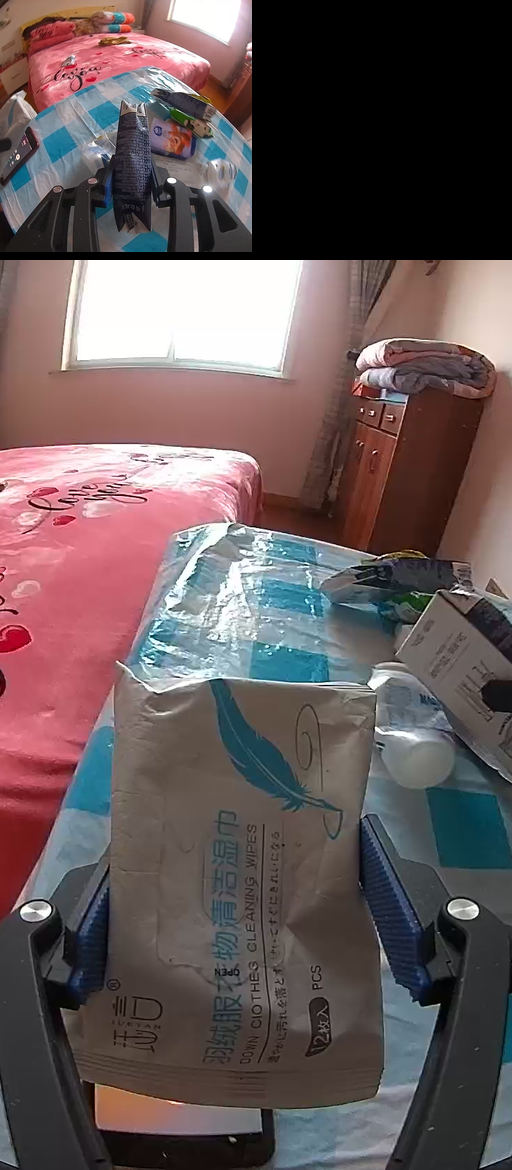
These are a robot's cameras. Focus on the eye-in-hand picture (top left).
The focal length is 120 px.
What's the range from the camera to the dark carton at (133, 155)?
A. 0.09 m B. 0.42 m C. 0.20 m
A
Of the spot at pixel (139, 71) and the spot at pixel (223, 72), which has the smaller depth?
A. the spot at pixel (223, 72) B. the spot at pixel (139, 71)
B
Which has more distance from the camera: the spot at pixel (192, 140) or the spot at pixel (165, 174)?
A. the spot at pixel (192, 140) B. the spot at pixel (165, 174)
A
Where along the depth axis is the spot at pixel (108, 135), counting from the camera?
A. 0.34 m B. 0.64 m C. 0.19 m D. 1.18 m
C
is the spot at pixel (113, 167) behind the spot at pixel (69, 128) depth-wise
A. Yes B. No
B
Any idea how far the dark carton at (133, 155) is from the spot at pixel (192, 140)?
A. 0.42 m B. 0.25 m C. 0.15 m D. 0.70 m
C
